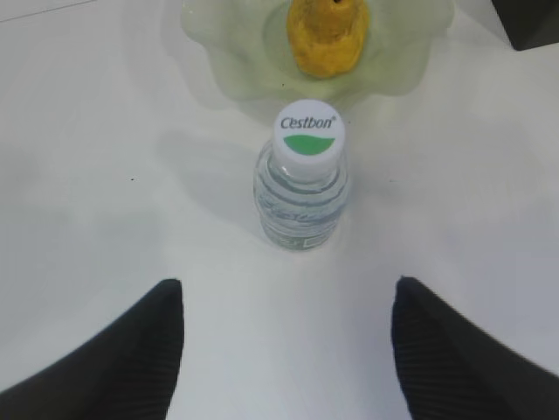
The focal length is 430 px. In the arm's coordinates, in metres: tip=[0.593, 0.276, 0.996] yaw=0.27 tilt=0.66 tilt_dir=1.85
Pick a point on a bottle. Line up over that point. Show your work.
Bottle: at (301, 185)
Spot straight below the gripper: (284, 320)
Gap right in the image ≈ 0.007 m
Gap up in the image ≈ 0.057 m
Image right, in the arm's axes = (cos(yaw), sin(yaw)) = (cos(0.27), sin(0.27)) = (0.964, 0.267)
Image up, in the arm's axes = (-sin(yaw), cos(yaw)) = (-0.267, 0.964)
Move = gap right × image right + gap up × image up = 0.007 × (0.964, 0.267) + 0.057 × (-0.267, 0.964) = (-0.008, 0.057) m
New position = tip + move = (0.593, 0.276) + (-0.008, 0.057) = (0.585, 0.333) m
Distance to move = √((-0.008)² + 0.057²) = 0.058 m
Lined up to begin with (within 0.02 m)? 0.058 ≥ 0.02, so no
